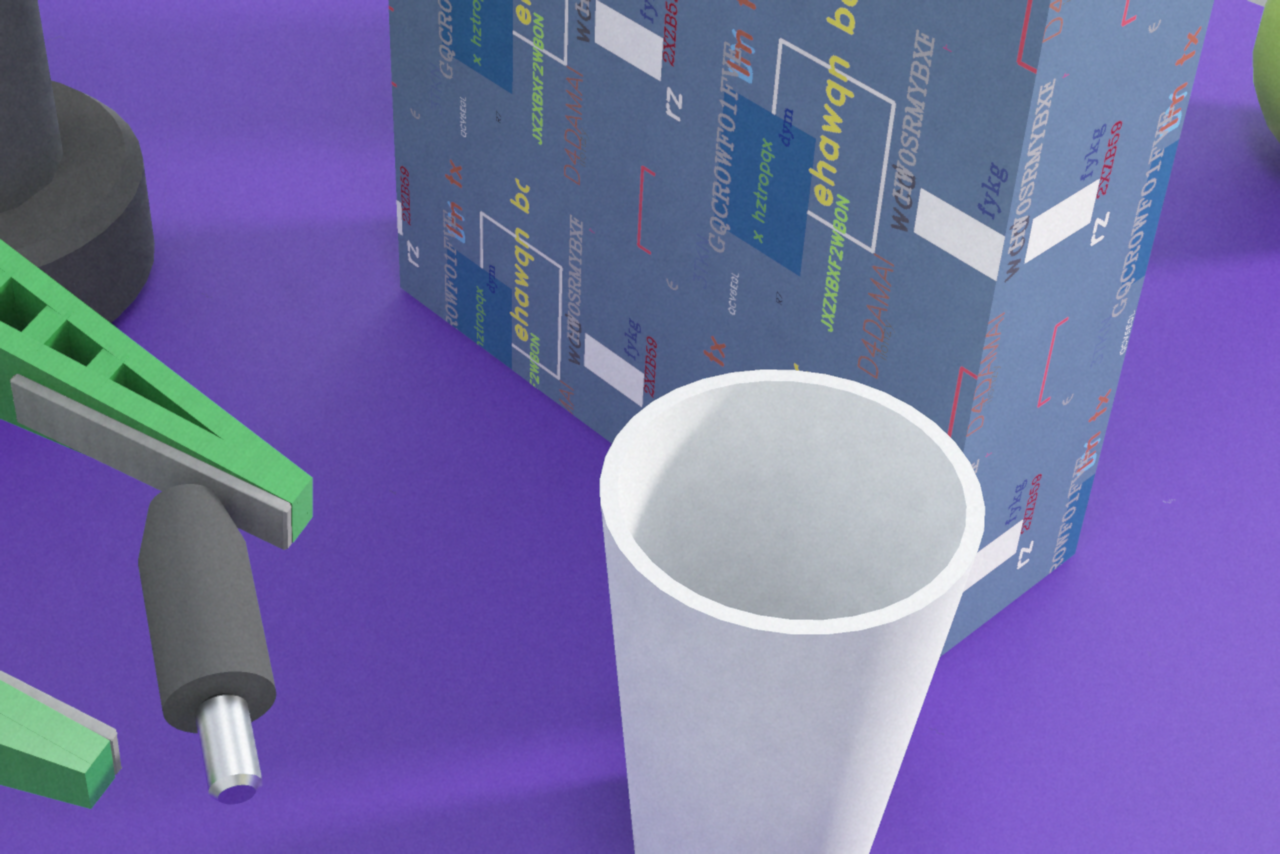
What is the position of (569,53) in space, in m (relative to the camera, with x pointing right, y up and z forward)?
(-0.015, 0.080, 0.454)

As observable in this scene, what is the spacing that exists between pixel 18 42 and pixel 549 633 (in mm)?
187

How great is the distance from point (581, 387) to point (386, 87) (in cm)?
16.1

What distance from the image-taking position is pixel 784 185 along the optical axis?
421mm

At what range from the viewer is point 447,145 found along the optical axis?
1.659 ft

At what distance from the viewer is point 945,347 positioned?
0.407 m

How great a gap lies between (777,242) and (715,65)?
0.125 feet

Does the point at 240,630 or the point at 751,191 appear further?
the point at 751,191

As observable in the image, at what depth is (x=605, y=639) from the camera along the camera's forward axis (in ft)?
1.519

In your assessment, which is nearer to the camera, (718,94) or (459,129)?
(718,94)

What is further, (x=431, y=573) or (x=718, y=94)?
(x=431, y=573)

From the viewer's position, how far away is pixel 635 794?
1.301ft

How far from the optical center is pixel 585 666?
0.457 metres

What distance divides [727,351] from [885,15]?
0.334 ft

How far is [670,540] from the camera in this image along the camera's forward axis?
0.391 metres

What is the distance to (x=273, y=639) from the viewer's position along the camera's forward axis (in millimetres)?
459

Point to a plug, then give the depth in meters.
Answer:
[206,634], 0.219 meters

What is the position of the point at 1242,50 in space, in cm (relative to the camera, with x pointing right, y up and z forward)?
(19.0, 11.9, 66.3)
